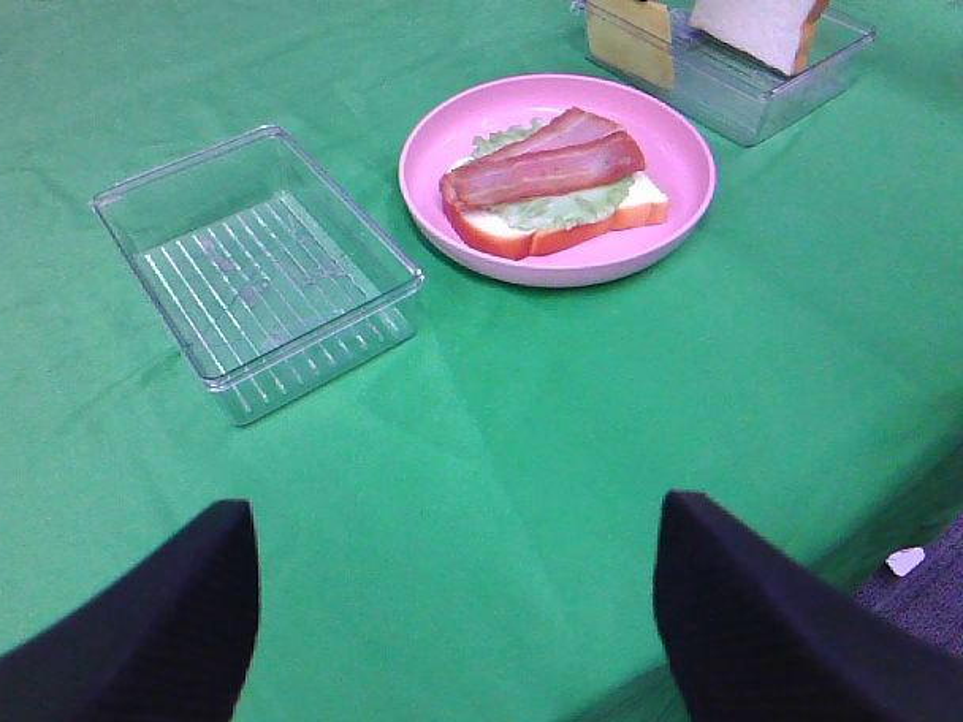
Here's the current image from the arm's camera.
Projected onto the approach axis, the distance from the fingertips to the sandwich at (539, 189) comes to 16.2 inches.
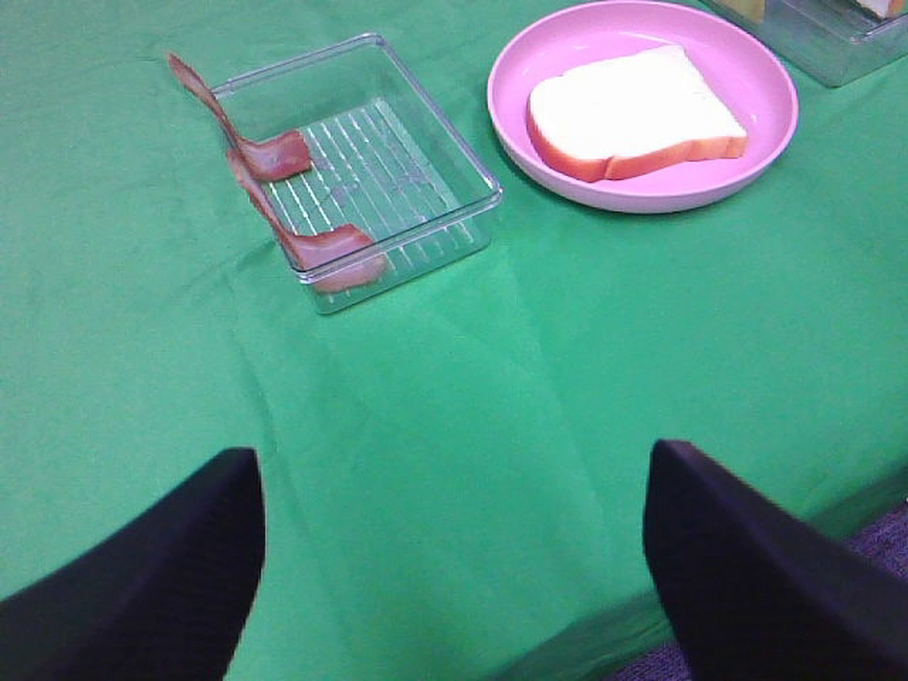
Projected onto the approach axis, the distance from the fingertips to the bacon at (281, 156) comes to 16.2 inches.
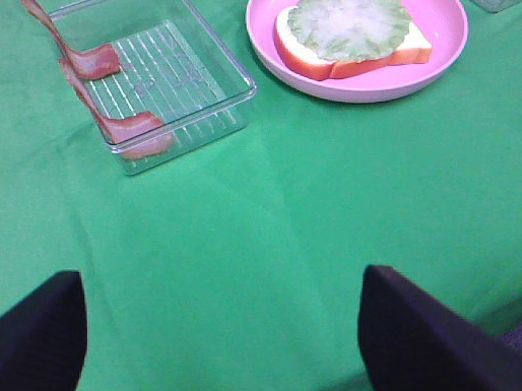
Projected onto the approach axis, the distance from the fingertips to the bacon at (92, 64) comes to 16.1 inches.
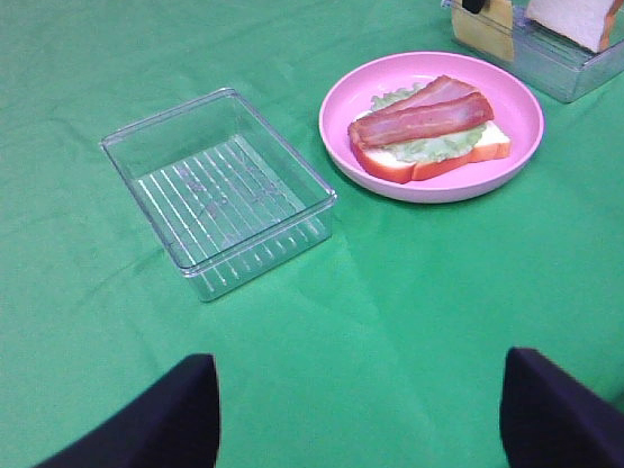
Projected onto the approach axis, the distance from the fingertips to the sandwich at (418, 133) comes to 16.2 inches.
